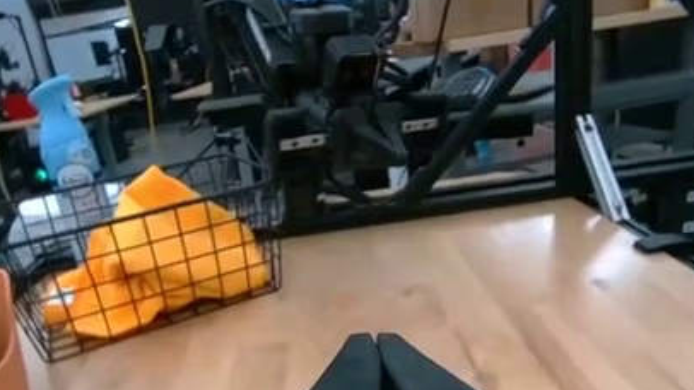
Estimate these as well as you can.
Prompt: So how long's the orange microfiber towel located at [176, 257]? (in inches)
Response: 7.6 in

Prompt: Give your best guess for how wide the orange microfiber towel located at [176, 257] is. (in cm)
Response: 12.2 cm

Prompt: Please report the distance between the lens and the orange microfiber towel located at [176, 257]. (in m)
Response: 0.562 m

